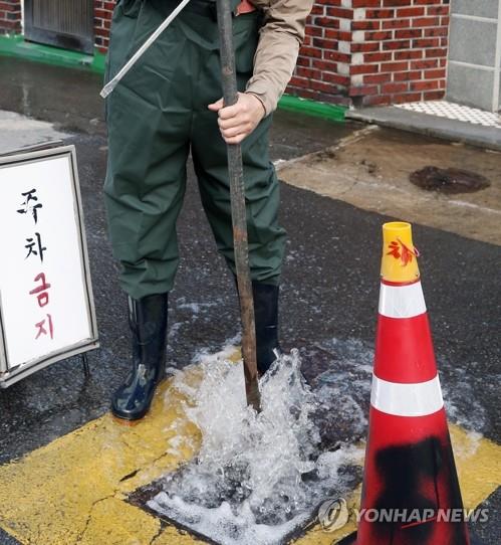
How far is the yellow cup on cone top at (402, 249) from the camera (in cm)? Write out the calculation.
Endpoints: (400, 221), (400, 284)
True size: about 15.6 cm
Size in the image = 284 - 221 = 63 px
Focal length: about 1040 px
Depth = focal length * true size / size in the image = 1040 * 15.6 / 63 = 257.5 cm
